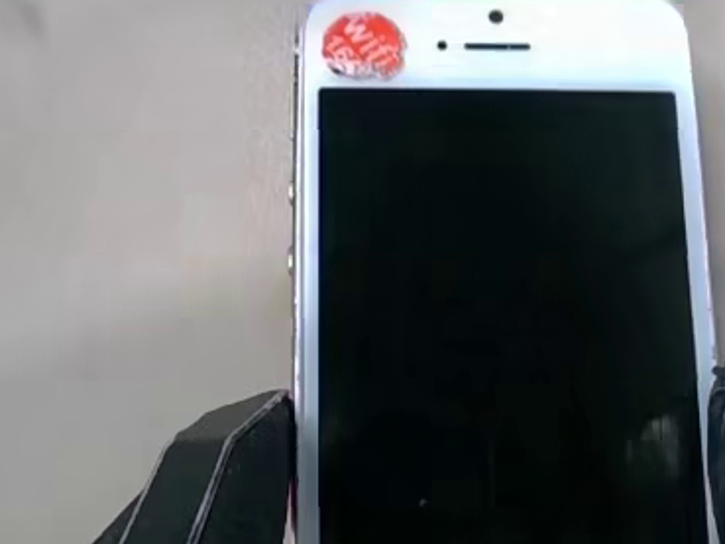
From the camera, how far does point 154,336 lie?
11.5 cm

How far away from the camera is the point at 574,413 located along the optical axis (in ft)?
0.317

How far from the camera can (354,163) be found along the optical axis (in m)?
0.108

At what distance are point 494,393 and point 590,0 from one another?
60 millimetres

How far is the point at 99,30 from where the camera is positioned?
0.127 metres

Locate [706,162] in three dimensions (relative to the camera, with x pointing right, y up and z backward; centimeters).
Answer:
(5.5, 1.7, -12.1)

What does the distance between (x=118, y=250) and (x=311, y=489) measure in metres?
0.048

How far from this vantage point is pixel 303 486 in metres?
0.095

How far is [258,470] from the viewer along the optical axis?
8.4 centimetres

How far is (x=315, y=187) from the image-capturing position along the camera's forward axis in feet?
0.351

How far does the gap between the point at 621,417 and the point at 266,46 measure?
0.079 m

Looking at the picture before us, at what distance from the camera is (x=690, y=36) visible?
0.126 meters

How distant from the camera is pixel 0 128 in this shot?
0.404ft

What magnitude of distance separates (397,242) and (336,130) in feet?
0.060

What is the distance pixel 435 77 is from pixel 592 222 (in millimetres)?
30

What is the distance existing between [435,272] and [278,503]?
0.036 meters

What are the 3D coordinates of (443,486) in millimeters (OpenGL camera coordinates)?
(10, -27, -94)

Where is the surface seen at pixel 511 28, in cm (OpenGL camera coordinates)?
(2.2, 3.5, -11.4)
